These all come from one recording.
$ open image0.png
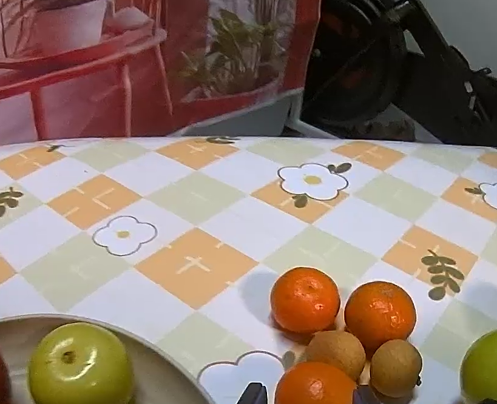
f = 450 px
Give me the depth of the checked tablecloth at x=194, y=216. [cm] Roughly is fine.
32

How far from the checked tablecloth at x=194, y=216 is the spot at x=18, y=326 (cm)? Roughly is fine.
15

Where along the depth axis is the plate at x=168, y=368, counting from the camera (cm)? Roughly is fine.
19

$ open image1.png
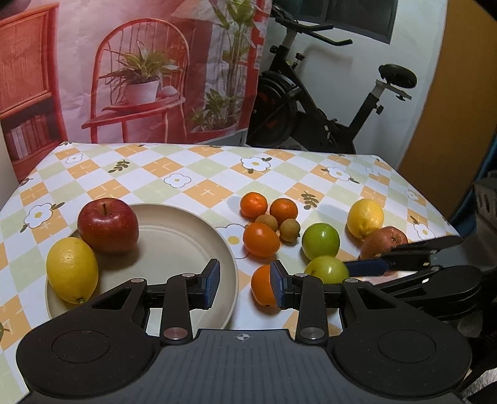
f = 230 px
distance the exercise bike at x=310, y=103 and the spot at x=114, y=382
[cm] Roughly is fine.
137

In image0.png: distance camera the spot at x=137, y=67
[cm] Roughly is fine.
88

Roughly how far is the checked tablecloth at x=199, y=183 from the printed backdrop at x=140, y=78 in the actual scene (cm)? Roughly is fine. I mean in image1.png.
62

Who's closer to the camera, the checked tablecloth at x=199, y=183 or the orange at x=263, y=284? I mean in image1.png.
orange

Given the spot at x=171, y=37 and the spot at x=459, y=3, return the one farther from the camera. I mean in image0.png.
spot at x=459, y=3

